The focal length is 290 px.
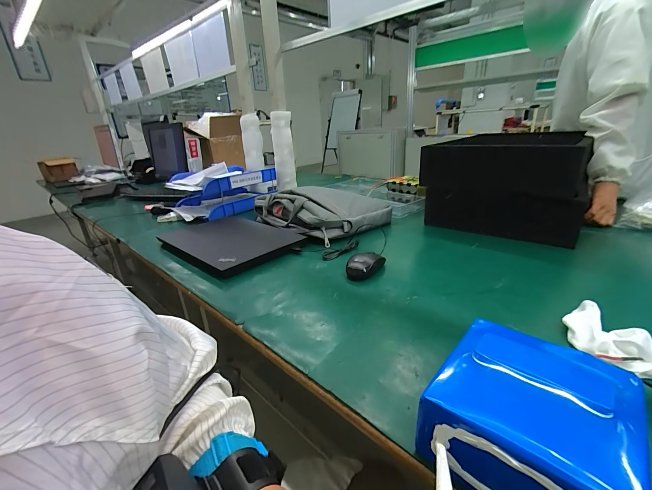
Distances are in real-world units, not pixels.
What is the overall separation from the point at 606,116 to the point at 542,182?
0.371 m

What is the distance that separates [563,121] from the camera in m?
1.043

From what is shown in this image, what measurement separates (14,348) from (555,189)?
0.889m

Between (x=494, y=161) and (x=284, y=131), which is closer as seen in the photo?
(x=494, y=161)

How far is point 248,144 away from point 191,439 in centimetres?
128.1

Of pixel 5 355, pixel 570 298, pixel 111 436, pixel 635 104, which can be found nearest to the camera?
pixel 5 355

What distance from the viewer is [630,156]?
2.580 feet

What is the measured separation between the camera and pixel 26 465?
0.119 m

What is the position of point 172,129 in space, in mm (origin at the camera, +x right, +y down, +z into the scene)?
(-730, -546, 1399)

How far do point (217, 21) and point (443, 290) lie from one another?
1.321 metres

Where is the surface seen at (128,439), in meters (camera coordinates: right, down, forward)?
(-0.111, 0.109, 0.166)

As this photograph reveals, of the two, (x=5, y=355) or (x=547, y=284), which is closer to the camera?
(x=5, y=355)

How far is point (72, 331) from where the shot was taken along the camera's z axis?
0.151 m

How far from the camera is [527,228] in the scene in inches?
30.01

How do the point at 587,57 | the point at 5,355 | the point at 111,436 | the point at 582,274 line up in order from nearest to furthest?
the point at 5,355, the point at 111,436, the point at 582,274, the point at 587,57

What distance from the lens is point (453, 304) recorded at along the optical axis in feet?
1.680

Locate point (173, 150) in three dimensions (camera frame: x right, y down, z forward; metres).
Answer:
(-0.754, -0.468, 1.459)

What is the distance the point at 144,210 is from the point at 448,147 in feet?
3.968

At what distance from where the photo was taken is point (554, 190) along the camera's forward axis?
0.688 m

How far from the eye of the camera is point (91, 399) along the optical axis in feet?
0.504

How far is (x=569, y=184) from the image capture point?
671 millimetres

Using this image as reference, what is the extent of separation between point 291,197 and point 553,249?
27.59 inches

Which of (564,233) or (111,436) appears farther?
(564,233)
